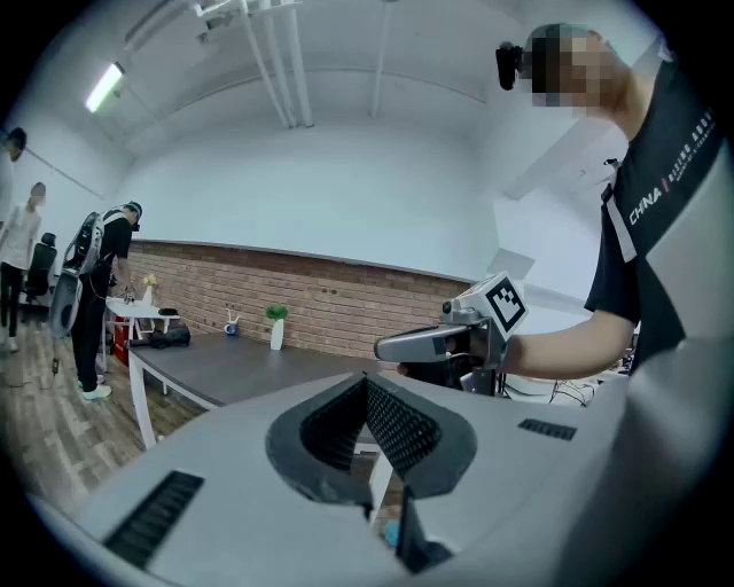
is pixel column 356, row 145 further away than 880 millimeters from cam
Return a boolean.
true
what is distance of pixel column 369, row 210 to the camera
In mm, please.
1231
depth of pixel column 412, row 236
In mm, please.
1218
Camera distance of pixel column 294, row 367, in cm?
80.4
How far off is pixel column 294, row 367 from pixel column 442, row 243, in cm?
127.1
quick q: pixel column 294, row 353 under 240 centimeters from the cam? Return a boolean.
true
